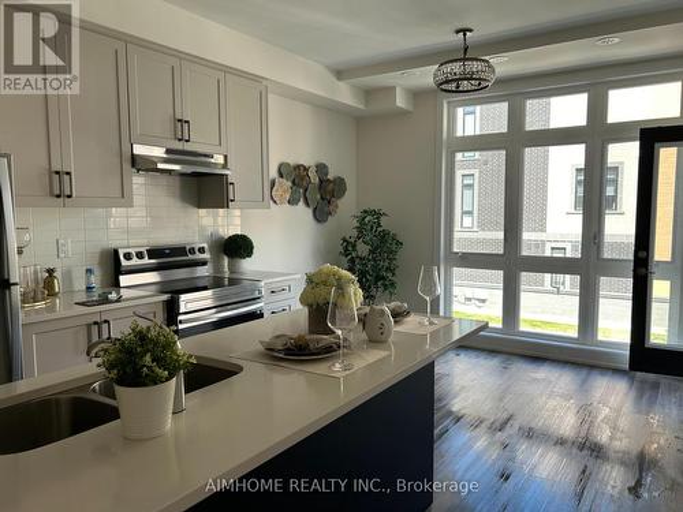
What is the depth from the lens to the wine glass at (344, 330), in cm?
159.0
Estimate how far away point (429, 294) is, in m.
2.203
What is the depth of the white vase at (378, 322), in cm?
200.0
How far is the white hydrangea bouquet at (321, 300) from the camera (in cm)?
199.3
